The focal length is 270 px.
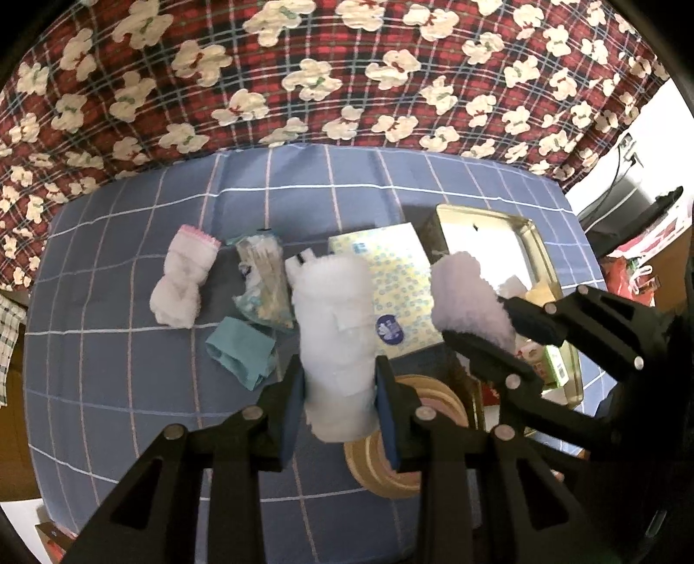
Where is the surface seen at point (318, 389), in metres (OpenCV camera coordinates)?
(-0.008, 0.038, 0.103)

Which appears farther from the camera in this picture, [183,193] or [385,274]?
[183,193]

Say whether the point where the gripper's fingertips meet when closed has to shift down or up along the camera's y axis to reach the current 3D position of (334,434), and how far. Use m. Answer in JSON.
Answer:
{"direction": "down", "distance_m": 0.024}

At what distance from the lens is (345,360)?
3.98 inches

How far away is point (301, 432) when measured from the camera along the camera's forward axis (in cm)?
23.1

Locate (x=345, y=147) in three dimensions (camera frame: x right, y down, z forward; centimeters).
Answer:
(0.9, -24.7, 39.0)

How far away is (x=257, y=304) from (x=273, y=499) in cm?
19.7

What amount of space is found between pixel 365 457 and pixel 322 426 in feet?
0.365

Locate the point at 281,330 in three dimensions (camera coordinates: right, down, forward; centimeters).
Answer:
(-5.9, 3.5, 26.3)

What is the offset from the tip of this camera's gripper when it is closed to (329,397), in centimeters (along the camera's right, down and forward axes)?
(-0.4, 0.6, -3.0)

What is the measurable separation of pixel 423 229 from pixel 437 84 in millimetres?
239

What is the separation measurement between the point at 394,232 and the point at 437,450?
0.232 metres

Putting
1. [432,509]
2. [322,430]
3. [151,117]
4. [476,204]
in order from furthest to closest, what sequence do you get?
[476,204]
[151,117]
[322,430]
[432,509]

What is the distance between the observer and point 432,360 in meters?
0.274

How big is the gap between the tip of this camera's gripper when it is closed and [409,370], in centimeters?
16.2

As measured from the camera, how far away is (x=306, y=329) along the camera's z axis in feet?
0.353

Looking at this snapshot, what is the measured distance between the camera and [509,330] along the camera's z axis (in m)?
0.114

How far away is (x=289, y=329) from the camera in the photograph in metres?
0.263

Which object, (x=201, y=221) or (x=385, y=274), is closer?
(x=385, y=274)

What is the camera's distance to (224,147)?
1.114 feet

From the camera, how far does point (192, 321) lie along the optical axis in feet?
0.737

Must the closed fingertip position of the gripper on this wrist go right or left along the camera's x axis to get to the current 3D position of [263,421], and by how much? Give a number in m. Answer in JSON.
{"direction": "left", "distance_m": 0.024}

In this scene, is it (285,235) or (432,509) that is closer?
(432,509)

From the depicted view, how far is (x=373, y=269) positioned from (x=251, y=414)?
7.38 inches

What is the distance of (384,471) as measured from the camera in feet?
0.584

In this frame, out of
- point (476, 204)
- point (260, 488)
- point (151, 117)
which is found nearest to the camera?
point (260, 488)

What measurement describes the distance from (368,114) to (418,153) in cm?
12.4
